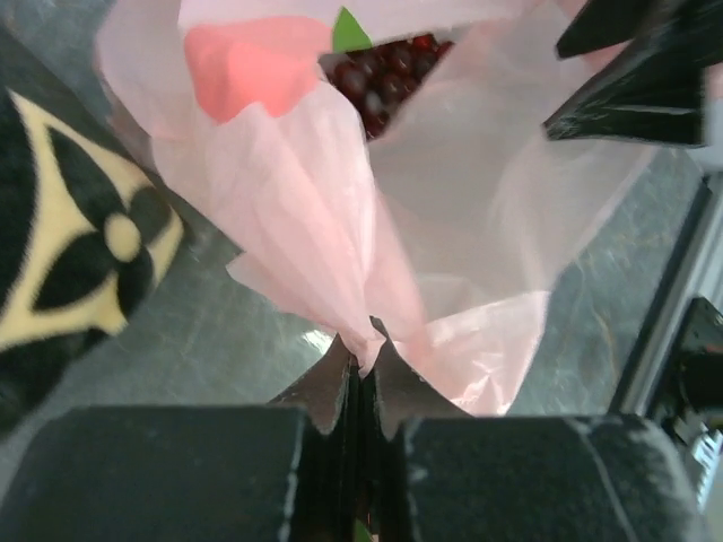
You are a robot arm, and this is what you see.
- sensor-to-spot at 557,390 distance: 429 mm.
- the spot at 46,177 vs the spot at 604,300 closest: The spot at 46,177.
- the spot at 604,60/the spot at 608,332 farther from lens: The spot at 608,332.
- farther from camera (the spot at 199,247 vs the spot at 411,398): The spot at 199,247.
